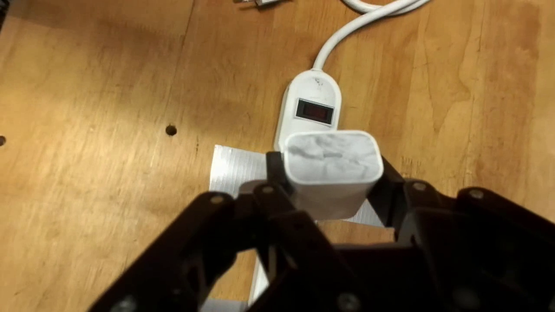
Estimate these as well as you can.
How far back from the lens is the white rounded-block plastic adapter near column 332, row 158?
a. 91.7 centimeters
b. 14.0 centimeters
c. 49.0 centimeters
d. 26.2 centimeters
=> b.
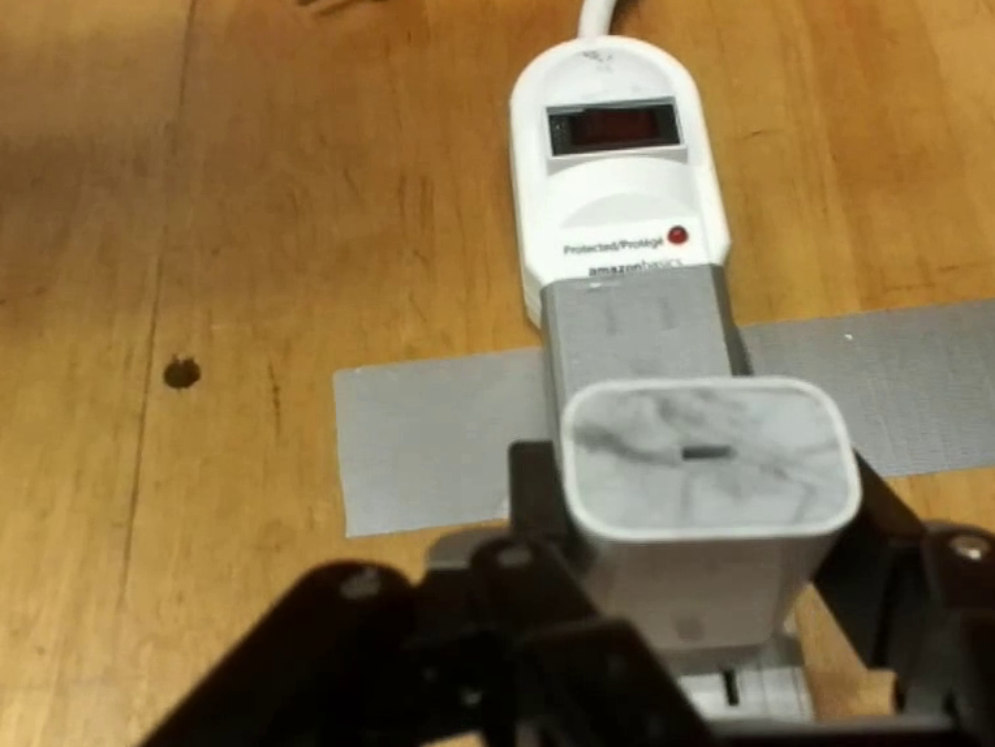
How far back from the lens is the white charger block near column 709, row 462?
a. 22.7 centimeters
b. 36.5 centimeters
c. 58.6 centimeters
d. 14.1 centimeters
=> d.
